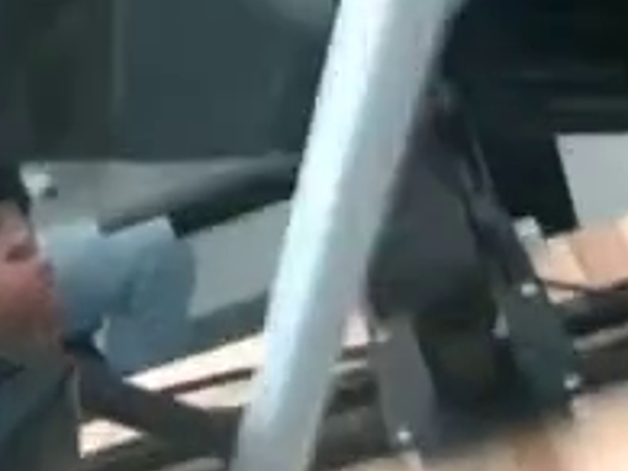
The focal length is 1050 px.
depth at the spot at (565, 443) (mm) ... 633
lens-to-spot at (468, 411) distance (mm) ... 665
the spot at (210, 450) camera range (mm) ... 669
